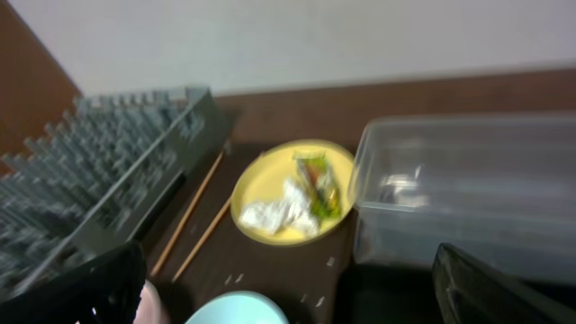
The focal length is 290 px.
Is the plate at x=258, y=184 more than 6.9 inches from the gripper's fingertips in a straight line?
yes

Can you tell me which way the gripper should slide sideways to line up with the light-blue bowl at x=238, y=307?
left

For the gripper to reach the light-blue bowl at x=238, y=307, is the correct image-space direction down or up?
down

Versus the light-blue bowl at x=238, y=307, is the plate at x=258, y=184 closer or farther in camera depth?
farther

